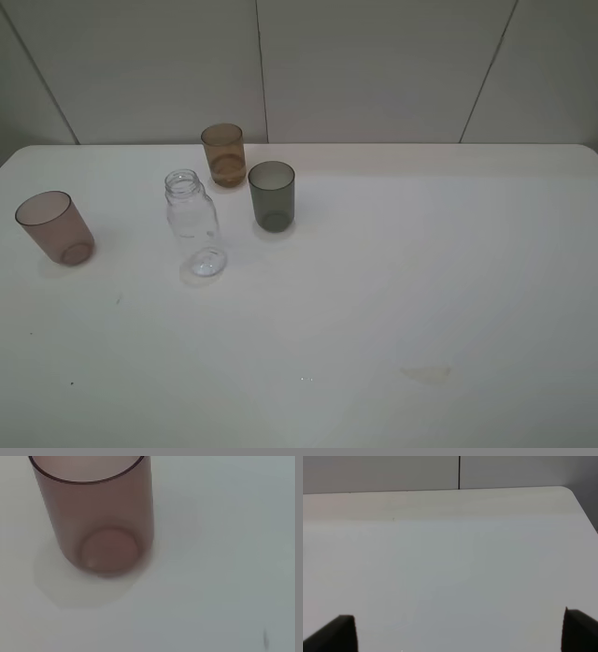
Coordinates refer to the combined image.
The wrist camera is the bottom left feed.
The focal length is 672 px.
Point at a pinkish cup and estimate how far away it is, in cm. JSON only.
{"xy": [93, 486], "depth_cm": 38.7}
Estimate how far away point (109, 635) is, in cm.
43.0
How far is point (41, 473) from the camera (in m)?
0.393
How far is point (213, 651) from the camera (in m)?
0.422
